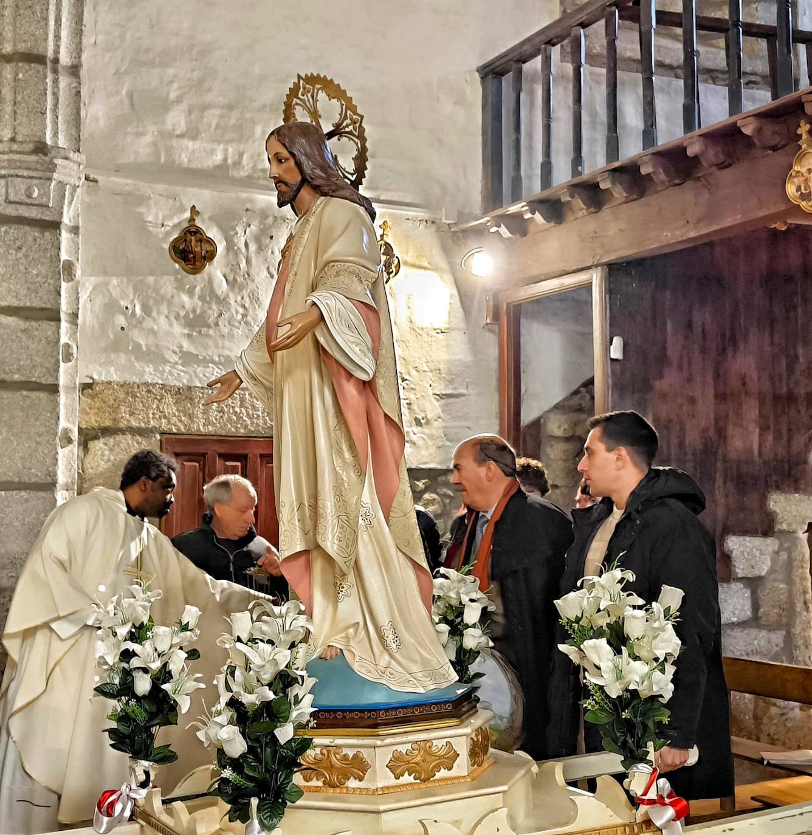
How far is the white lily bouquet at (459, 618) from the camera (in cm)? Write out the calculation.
Opposite edges: (464, 568), (462, 683)
Physical size ~ 36.4 cm
Size in pixels = sqrt((464 - 462)**2 + (683 - 568)**2) = 115 px
Focal length ~ 1090 px
Depth = focal length * physical size / size in pixels = 1090 * 36.4 / 115 = 345.0 cm
